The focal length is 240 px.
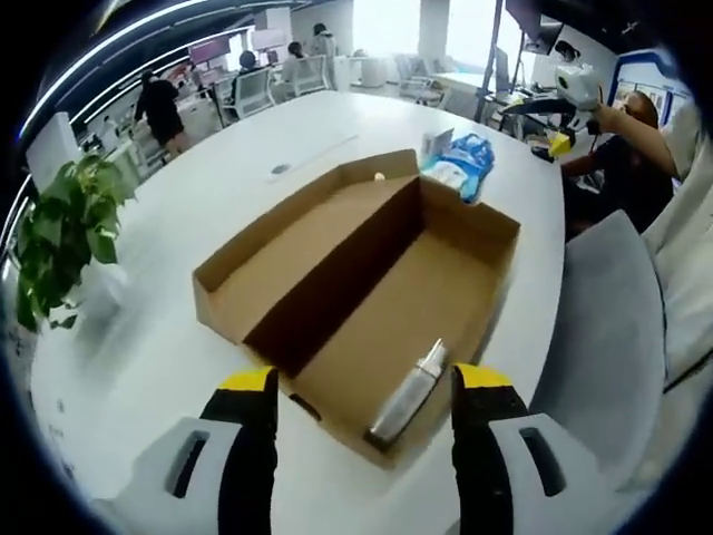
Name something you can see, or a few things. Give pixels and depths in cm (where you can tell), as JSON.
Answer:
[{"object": "silvery wrapped tube", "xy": [408, 392], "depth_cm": 19.4}, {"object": "grey chair", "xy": [607, 334]}, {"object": "cardboard shoe box", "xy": [368, 302], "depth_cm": 28.3}]

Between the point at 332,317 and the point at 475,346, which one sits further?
the point at 332,317

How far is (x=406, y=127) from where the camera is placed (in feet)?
2.027

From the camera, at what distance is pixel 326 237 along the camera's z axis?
0.245 metres

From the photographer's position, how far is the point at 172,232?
0.373 meters

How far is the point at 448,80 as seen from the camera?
1.619 m

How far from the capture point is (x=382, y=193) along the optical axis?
28.9 centimetres

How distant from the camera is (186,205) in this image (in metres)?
0.424

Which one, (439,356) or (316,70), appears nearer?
(439,356)

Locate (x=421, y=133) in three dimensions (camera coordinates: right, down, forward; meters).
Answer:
(0.164, -0.383, 0.592)

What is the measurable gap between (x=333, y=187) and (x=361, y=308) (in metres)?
0.221

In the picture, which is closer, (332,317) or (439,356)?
(439,356)

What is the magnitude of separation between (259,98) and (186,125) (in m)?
0.909

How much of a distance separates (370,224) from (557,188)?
59.5 cm

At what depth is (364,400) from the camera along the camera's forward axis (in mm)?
213

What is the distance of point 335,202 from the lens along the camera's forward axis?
1.130ft

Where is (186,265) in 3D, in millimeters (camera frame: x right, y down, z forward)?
(-308, 1, 320)

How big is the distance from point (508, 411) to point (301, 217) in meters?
0.351
